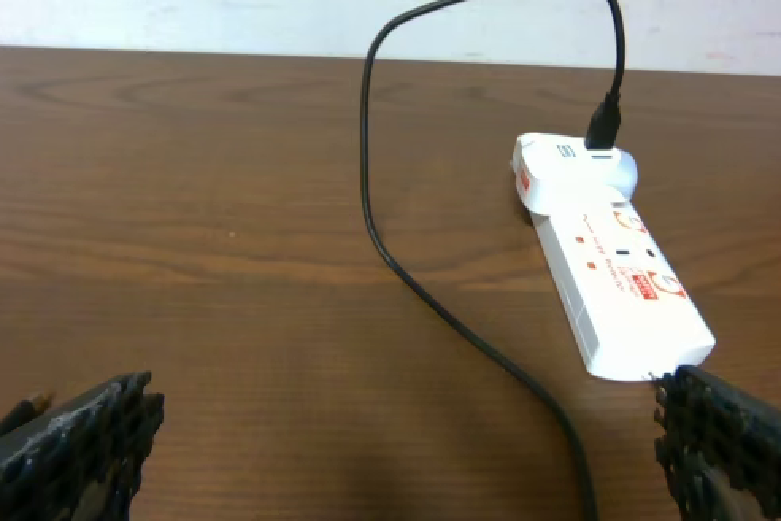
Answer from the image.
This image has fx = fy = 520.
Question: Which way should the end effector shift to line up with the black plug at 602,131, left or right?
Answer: From what I can see, right.

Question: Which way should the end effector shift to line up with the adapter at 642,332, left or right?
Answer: From what I can see, right.

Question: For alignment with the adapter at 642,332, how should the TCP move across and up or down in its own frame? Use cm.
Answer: Go 11.4 cm right and 7.0 cm down.

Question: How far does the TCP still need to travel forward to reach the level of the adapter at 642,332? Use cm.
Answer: Estimated 12.6 cm.

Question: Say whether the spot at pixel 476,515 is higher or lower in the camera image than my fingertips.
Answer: In the camera image, the spot at pixel 476,515 appears lower than the fingertips.

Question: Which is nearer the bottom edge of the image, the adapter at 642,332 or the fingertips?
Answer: The fingertips are closer to the bottom edge than the adapter at 642,332.

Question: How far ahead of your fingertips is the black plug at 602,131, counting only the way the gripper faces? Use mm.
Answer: Something like 234 mm.

